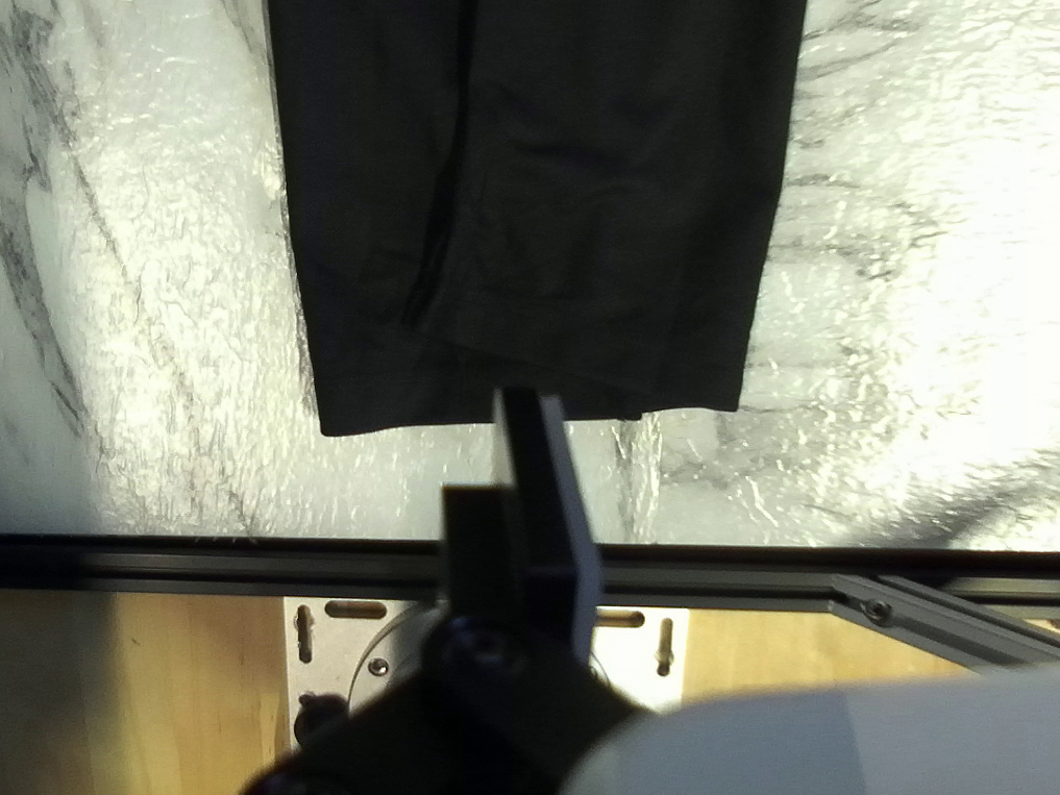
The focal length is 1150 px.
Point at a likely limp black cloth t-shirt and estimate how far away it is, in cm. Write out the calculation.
Pixel: (538, 2)
Opposite edges: (282, 143), (785, 143)
Span in the image = 785 − 282 = 503 px
Physical span ≈ 19.6 cm
Distance = focal length × physical span / span in the image = 1150 × 19.6 / 503 = 44.8 cm
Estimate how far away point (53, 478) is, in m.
0.523
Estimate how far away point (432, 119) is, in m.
0.452
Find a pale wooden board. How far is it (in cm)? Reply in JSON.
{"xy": [52, 701], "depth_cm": 57.4}
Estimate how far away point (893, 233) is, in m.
0.456
